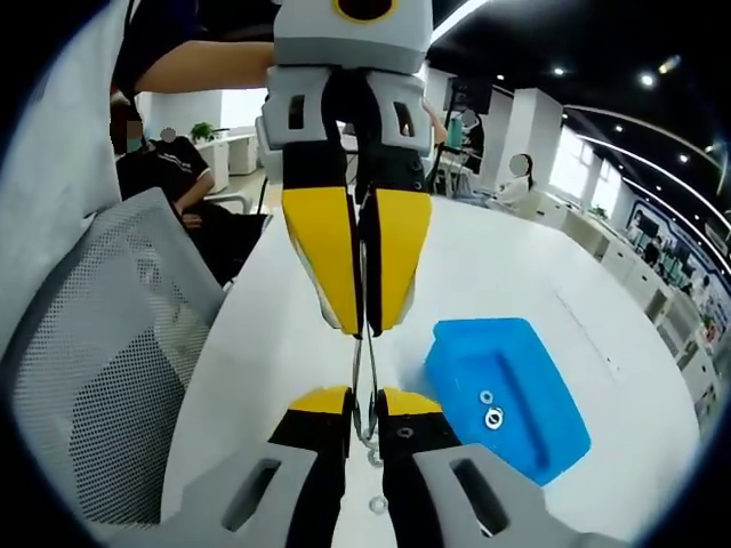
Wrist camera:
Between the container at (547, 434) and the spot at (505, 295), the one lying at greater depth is the spot at (505, 295).
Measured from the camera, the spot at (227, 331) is 22.2 cm away.
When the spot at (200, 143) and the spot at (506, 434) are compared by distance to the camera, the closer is the spot at (506, 434).
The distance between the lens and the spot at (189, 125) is 260.1 cm.
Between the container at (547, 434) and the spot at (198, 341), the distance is 39.1 cm.
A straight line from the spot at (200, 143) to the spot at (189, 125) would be 97.3 cm long.
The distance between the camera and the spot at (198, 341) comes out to 22.4 cm.
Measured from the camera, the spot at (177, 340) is 19.9 cm away.
